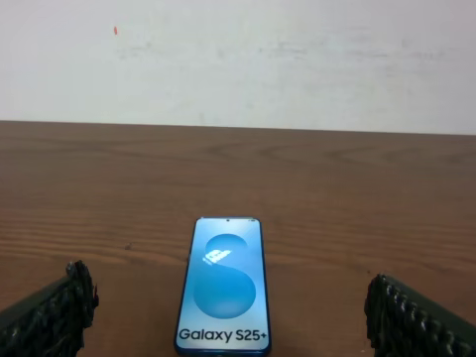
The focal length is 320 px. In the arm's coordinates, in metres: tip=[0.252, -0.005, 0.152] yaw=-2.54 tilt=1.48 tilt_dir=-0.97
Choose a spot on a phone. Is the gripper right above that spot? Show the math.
Phone: pixel (222, 328)
Going straight down, the gripper lands: below the picture
Gap right in the picture ≈ -0.002 m
Gap up in the picture ≈ 0.091 m
Picture right, in the arm's axes = (cos(yaw), sin(yaw)) = (cos(-2.54), sin(-2.54)) = (-0.824, -0.566)
Picture up, in the arm's axes = (-sin(yaw), cos(yaw)) = (0.566, -0.824)
Move = gap right × picture right + gap up × picture up = -0.002 × (-0.824, -0.566) + 0.091 × (0.566, -0.824) = (0.053, -0.074) m
New position = tip + move = (0.252, -0.005) + (0.053, -0.074) = (0.305, -0.079) m
Distance to move = √(0.053² + (-0.074)²) = 0.091 m
Lined up (within 0.02 m)? 0.091 ≥ 0.02, so no
